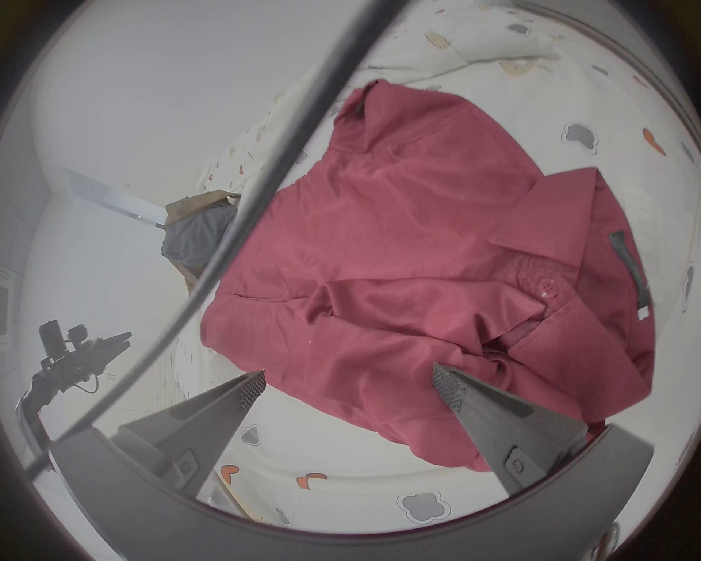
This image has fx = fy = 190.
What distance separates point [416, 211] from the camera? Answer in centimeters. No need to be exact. 15 centimeters
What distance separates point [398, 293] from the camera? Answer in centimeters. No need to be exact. 13 centimeters
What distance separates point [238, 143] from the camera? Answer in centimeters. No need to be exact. 70 centimeters
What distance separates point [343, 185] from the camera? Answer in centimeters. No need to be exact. 24 centimeters
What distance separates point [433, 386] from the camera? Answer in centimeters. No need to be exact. 9 centimeters
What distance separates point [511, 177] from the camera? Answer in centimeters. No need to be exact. 11 centimeters
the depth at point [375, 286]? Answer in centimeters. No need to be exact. 15 centimeters
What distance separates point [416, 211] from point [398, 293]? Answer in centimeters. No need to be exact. 8 centimeters
